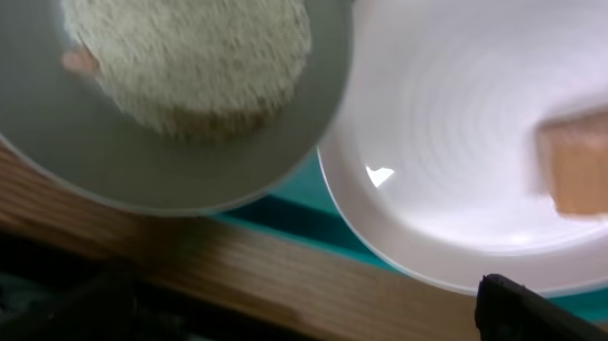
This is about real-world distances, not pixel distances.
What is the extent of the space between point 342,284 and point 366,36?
154mm

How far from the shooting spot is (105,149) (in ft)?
0.51

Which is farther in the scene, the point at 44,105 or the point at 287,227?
the point at 287,227

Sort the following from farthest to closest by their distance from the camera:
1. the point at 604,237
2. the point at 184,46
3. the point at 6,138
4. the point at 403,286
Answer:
the point at 403,286
the point at 604,237
the point at 184,46
the point at 6,138

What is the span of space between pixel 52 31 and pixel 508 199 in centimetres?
21.3

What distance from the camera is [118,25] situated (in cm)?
14.2

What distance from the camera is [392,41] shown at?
146mm

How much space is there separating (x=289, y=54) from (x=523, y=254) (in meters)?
0.16

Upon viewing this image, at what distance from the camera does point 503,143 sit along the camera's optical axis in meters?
0.17

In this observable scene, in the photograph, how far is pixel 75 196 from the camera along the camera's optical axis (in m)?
0.22

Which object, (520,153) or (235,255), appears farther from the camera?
(235,255)

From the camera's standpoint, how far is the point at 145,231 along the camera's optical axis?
0.748ft

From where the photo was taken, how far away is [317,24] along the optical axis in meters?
0.14

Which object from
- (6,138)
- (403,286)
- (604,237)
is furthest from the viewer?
(403,286)

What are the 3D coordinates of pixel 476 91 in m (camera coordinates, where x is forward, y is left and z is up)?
(0.155, -0.074, 0.034)

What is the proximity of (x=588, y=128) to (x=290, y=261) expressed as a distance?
16.6cm

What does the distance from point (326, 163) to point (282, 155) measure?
0.080 ft

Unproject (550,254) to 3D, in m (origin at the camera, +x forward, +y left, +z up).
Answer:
(0.189, -0.129, -0.044)

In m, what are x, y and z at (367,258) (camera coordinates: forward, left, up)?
(0.193, -0.034, -0.047)

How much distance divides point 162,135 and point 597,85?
190 mm

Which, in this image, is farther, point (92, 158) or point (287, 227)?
point (287, 227)

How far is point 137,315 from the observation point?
224 mm

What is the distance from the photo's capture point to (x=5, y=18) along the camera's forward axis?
118 mm
